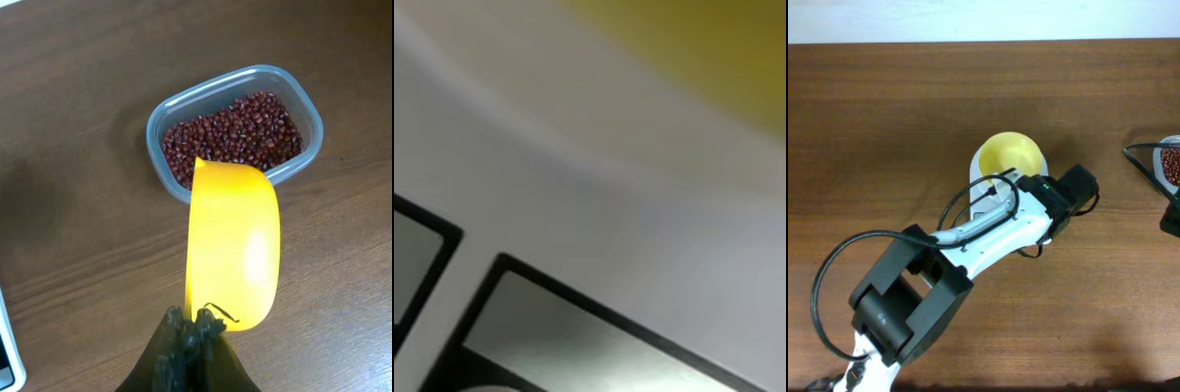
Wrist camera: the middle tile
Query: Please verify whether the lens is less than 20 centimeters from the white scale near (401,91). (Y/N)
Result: Y
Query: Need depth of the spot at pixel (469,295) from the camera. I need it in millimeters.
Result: 93 millimeters
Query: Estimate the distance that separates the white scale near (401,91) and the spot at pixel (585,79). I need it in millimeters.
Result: 26 millimeters
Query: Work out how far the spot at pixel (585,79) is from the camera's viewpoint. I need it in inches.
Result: 3.0 inches
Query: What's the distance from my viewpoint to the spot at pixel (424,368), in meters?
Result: 0.094 meters
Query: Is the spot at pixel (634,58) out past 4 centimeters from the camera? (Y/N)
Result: Y
